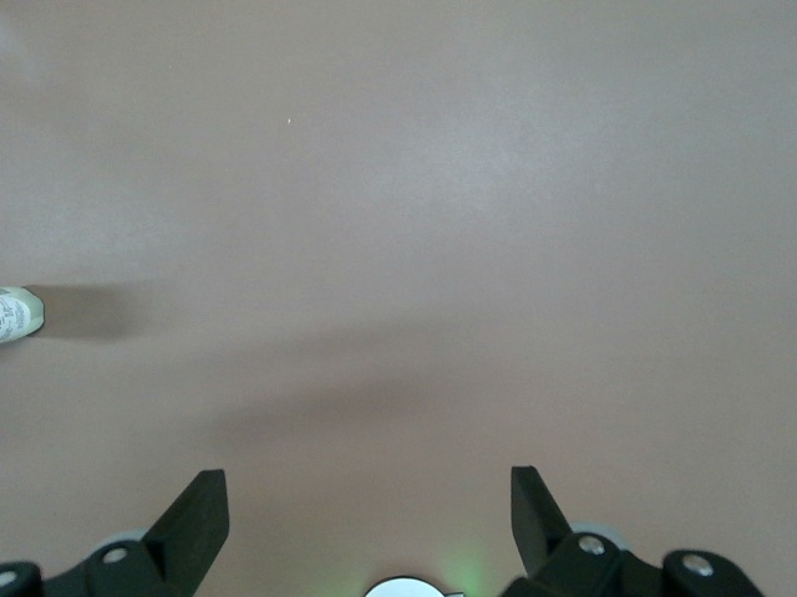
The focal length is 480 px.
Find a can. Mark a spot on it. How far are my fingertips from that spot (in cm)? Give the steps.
Where the fingertips would meet: pixel (369, 475), depth ≈ 16.4 cm
Can: pixel (19, 315), depth ≈ 63.6 cm
Forward = object depth − fingertip depth = 63.6 − 16.4 = 47.2 cm
Right of the fingertips ≈ -49.9 cm
Down from the fingertips ≈ -4.0 cm
Total distance = √(forward² + right² + down²) = √(47.2² + (-49.9)² + (-4.0)²) = 68.8 cm
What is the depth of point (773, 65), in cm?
61.4
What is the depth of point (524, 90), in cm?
62.6
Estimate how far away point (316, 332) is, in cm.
67.9
